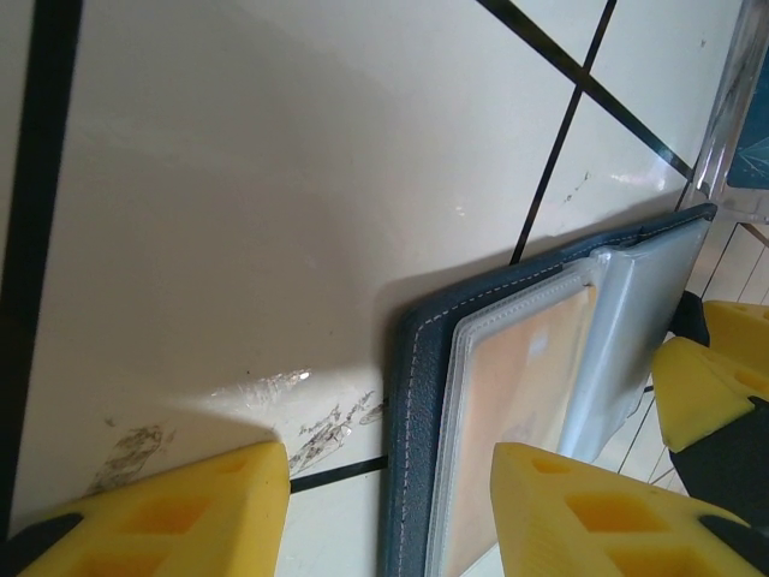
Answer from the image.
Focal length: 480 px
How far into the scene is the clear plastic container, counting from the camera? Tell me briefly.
Its depth is about 0.161 m.
